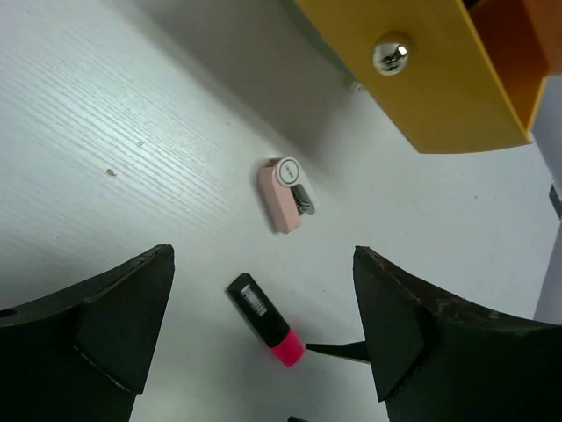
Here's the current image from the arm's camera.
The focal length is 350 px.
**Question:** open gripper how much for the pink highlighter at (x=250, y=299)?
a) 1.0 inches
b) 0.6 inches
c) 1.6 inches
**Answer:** a

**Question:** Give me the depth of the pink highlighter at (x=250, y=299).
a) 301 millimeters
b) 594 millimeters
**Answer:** a

